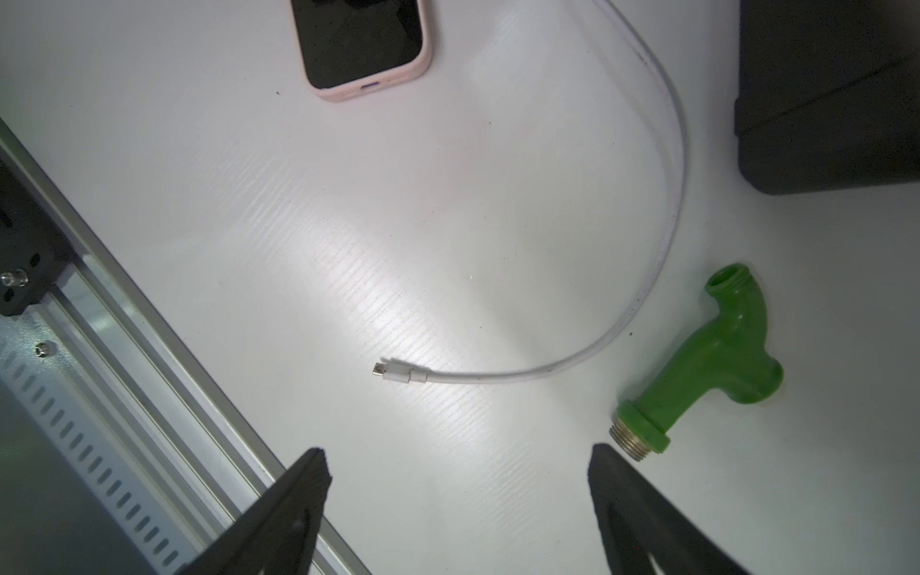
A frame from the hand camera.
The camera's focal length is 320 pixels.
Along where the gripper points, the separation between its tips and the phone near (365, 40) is 6.1 inches.
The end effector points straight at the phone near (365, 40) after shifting 2.0 inches left and 4.7 inches up.
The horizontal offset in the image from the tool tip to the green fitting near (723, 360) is 5.2 inches right.
